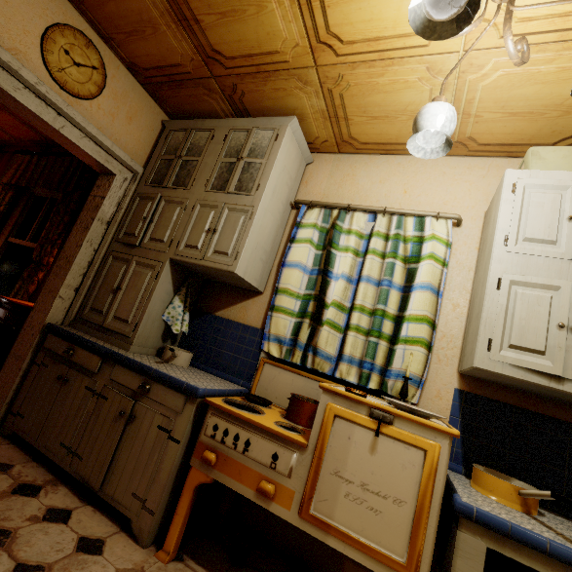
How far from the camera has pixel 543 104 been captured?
1.80m

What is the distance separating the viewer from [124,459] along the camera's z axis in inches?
70.7

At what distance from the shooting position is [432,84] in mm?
1874

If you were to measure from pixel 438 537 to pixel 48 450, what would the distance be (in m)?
2.31

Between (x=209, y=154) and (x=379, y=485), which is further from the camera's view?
(x=209, y=154)

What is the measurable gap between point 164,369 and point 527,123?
2.75 m

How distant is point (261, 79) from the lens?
2.20m

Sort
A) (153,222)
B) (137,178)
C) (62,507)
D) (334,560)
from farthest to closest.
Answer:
(137,178) > (153,222) > (334,560) > (62,507)

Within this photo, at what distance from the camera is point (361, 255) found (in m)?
2.36

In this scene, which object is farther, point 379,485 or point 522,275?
point 522,275

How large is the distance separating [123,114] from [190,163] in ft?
2.24

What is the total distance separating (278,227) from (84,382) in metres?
1.77

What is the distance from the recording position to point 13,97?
191 centimetres

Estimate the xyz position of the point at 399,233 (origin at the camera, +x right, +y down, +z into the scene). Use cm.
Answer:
(81, -38, 224)

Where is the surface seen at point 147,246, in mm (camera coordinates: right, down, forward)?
(-1112, -325, 2467)

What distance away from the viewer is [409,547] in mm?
1276

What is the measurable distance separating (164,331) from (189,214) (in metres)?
0.95

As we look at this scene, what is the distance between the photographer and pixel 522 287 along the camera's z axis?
1.56m

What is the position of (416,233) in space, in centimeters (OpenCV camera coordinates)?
(92, -37, 220)

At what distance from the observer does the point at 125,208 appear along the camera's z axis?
271 cm

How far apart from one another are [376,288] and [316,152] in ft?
4.66

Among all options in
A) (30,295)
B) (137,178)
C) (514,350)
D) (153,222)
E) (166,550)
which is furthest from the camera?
(30,295)
